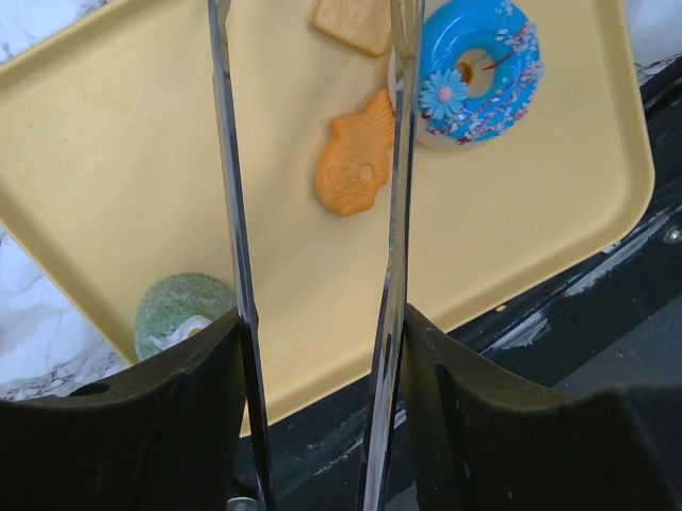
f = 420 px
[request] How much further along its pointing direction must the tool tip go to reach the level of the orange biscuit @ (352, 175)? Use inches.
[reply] 3.1 in more.
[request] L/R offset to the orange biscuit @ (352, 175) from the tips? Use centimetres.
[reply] 1.0 cm to the right, more or less.
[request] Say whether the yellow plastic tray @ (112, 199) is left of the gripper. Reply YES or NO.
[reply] YES
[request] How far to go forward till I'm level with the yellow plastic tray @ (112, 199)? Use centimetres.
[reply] Looks like 7.3 cm.
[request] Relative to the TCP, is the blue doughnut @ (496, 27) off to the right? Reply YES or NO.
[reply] YES
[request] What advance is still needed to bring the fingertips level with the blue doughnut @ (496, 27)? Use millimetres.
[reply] Close to 107 mm.
